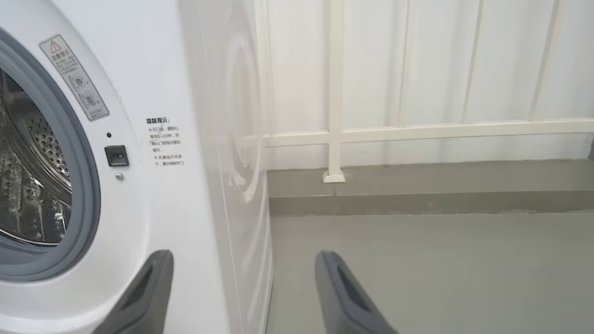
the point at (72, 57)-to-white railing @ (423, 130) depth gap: 33.1 inches
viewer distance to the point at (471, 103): 45.0 inches
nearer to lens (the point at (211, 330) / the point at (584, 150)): the point at (211, 330)
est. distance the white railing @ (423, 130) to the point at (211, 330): 36.3 inches
